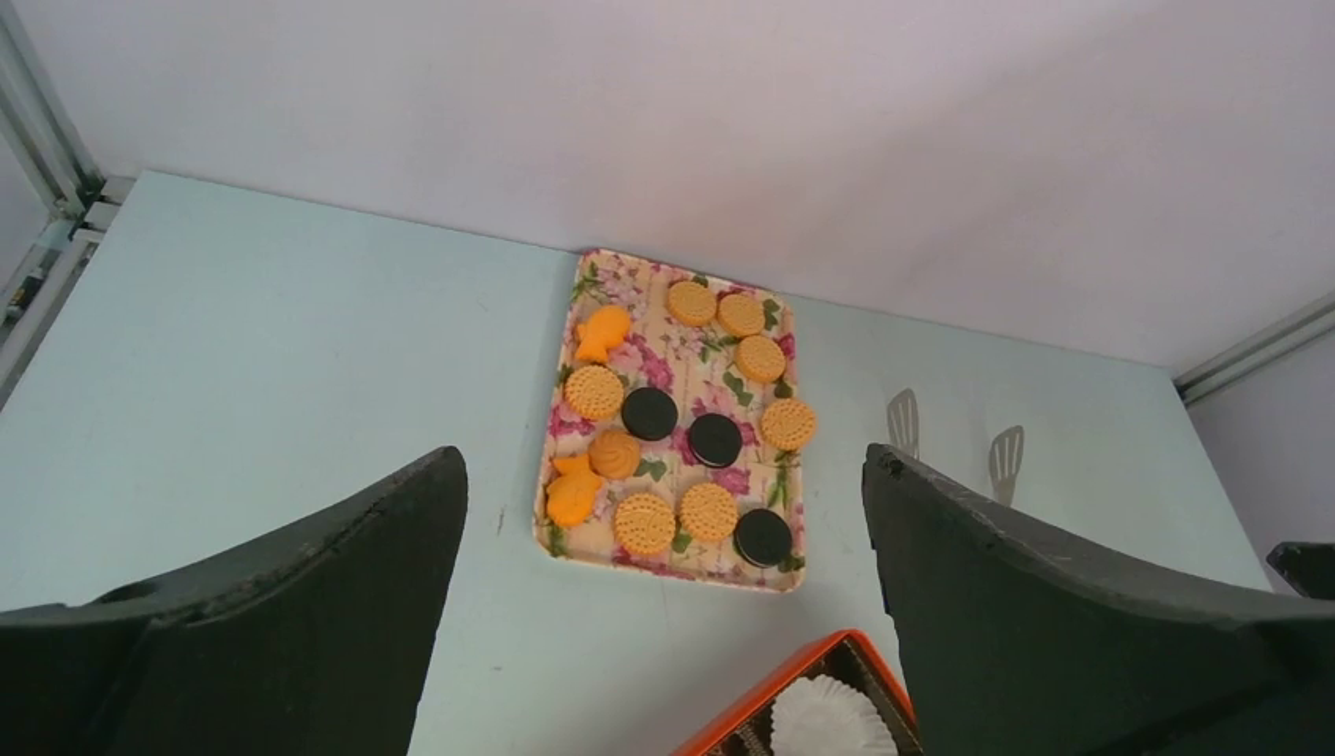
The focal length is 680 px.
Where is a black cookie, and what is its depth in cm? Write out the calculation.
Pixel: (646, 408)
Endpoints: (622, 414), (677, 414)
Size in pixels = 677 − 622 = 55 px
True size ≈ 4.6 cm
Depth = focal length × true size / size in pixels = 680 × 4.6 / 55 = 56.9 cm
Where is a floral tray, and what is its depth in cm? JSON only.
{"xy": [674, 358], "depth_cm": 60.5}
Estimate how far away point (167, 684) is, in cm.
6.1
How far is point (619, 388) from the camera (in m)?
0.559
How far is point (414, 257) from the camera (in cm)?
58.3
